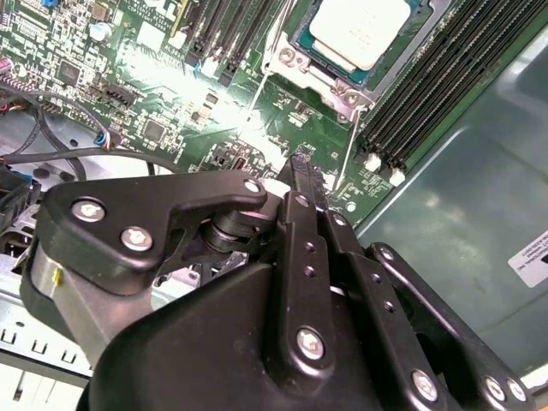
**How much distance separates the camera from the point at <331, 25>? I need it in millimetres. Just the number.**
181

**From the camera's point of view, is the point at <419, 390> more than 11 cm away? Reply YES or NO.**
NO

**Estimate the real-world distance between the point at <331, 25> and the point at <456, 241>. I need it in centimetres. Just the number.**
13.2

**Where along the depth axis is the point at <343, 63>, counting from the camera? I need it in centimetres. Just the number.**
19.2

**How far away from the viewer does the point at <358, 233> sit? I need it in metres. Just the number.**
0.259

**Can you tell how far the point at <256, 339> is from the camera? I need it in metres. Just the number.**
0.067

